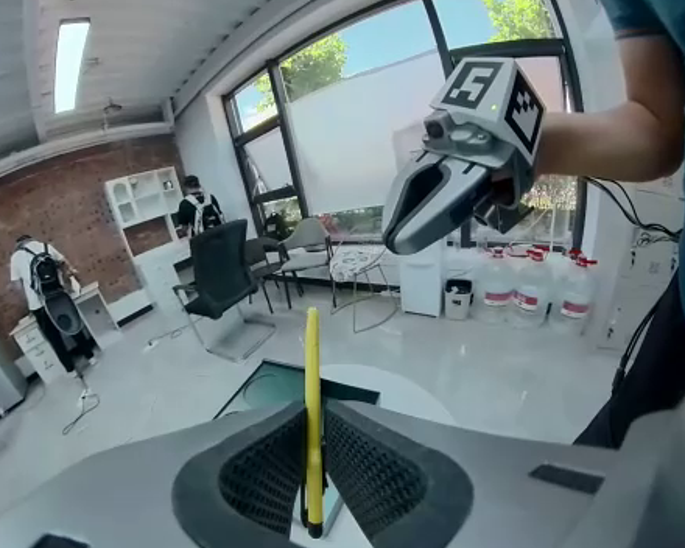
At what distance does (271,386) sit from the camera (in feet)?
1.428

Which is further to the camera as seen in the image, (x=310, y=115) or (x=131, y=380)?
(x=310, y=115)

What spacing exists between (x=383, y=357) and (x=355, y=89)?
2590mm

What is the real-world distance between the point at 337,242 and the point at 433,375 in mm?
2097

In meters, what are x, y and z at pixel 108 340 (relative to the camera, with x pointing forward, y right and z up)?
(2.229, -3.181, -0.871)

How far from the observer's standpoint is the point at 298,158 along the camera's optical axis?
9.333ft

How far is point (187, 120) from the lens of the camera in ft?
9.819

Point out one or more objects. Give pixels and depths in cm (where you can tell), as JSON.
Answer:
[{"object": "box", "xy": [284, 388], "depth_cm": 42.7}, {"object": "yellow stick", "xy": [313, 407]}]

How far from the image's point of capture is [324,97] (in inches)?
91.59

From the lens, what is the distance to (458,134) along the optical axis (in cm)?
17.7

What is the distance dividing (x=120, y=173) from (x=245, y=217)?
2.197 meters

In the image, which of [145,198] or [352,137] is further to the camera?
[145,198]

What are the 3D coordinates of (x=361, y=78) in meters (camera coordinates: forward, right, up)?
(2.055, 0.239, 2.012)

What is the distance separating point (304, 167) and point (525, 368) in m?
3.028

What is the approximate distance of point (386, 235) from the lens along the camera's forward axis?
0.657 ft

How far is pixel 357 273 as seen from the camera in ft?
5.930

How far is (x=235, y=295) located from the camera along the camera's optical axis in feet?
5.771

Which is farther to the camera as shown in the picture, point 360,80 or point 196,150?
point 196,150
